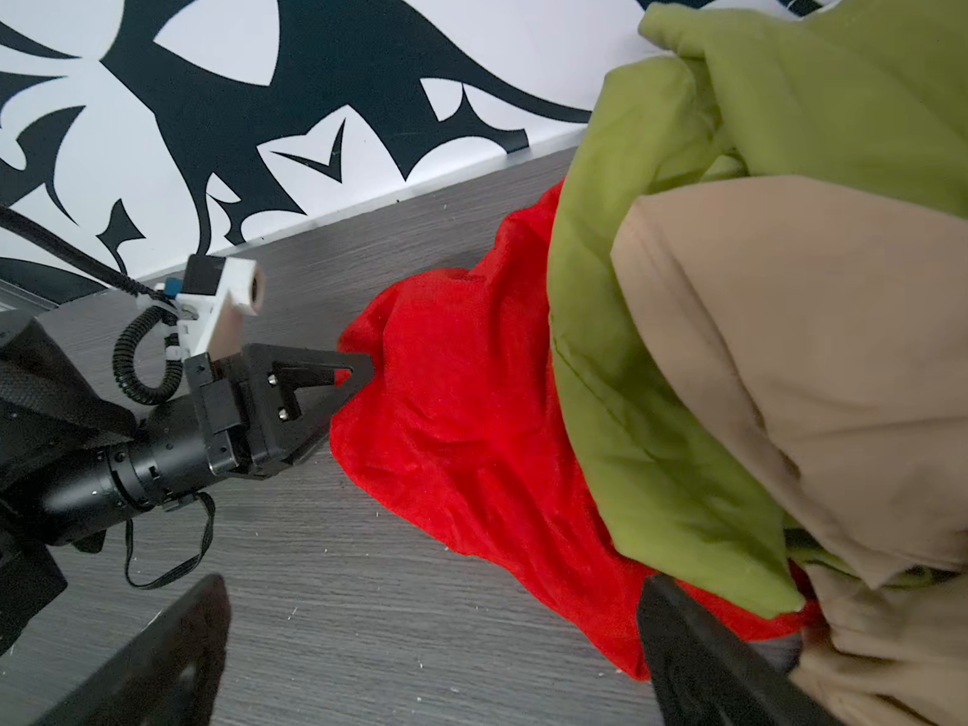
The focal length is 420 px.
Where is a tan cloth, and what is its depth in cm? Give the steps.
Location: (849, 325)
Edges: (838, 186), (838, 555)
Size in pixels = 555 − 186 = 369 px
Physical size ≈ 10.8 cm
Distance = focal length × physical size ÷ size in pixels = 420 × 10.8 ÷ 369 = 12.3 cm
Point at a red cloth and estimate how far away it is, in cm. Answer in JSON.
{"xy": [449, 437], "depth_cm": 25.2}
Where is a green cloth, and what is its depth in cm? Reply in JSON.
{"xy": [900, 96], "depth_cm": 15.6}
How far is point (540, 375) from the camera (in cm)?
22.3
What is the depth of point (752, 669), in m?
0.066
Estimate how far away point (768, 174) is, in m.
0.140
